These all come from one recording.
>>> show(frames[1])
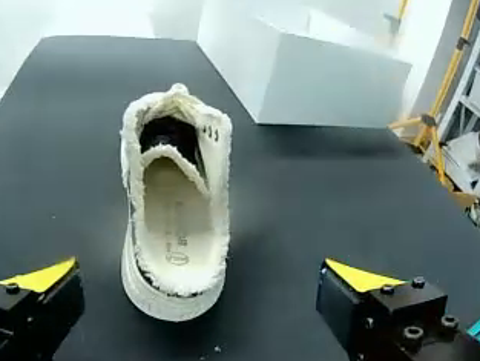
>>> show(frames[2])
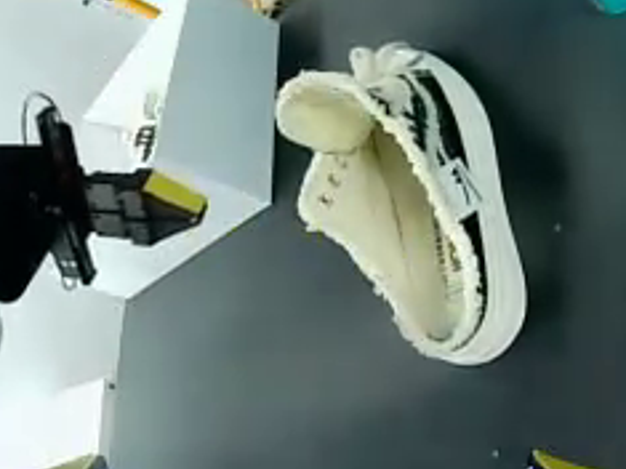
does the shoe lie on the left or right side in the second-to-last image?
Left
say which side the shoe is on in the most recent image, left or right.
Right
